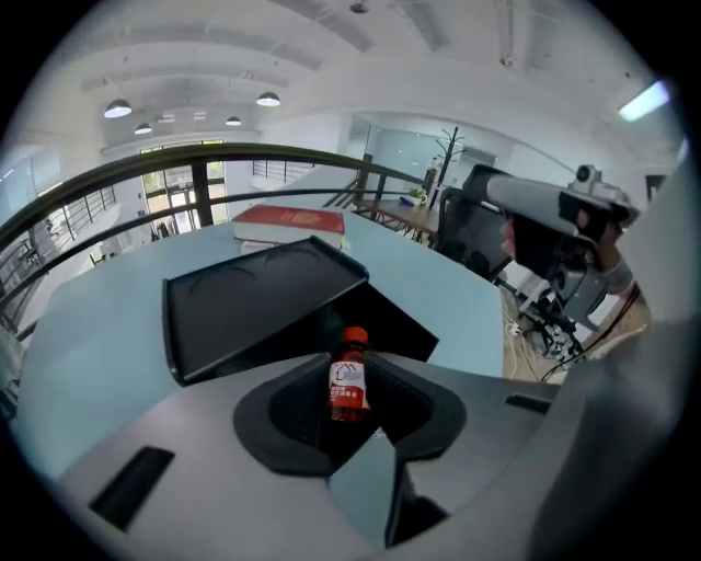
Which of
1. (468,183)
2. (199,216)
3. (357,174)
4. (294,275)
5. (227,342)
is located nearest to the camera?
(227,342)

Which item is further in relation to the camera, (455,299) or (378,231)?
(378,231)

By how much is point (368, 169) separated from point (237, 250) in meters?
1.20

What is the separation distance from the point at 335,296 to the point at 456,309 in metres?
0.30

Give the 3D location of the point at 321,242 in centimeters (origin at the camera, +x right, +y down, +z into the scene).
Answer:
(-5.0, -6.1, 29.4)

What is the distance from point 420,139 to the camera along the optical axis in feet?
11.63

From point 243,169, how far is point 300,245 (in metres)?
7.35

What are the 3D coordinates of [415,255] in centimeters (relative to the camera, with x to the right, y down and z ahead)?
(21.8, -6.7, 51.8)

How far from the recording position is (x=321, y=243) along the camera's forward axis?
0.29 metres

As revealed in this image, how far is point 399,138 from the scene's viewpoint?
3.82 metres

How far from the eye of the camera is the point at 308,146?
3912mm

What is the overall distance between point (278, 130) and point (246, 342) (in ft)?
21.44

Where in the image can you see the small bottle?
[347,377]

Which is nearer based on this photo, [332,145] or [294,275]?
[294,275]

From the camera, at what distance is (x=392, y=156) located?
13.706 ft

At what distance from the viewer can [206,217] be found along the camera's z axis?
22.55 inches

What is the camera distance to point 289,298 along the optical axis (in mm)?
187

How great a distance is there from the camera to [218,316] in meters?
0.14
